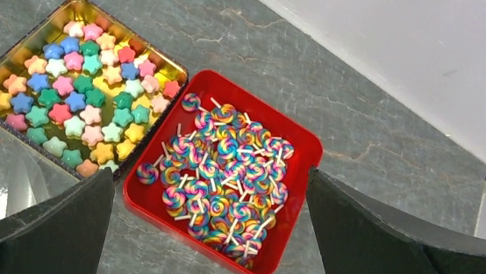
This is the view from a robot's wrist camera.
[request] Does reaching the gold tray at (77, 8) mean moving the hand left or right?
[reply] left
[request] Could you estimate how far the gold tray is from the camera, in inches?
[reply] about 16.2in
